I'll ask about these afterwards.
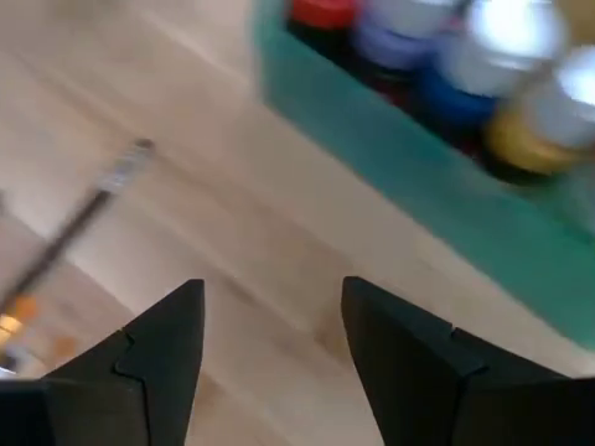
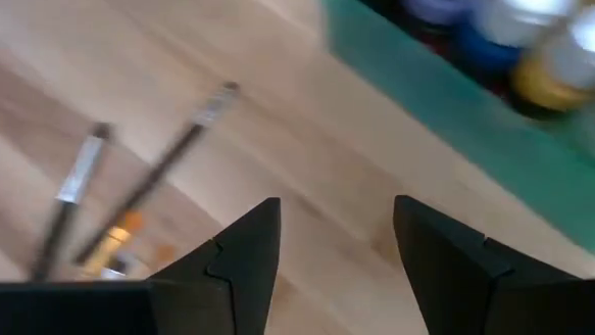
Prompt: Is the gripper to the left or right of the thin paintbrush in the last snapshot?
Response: right

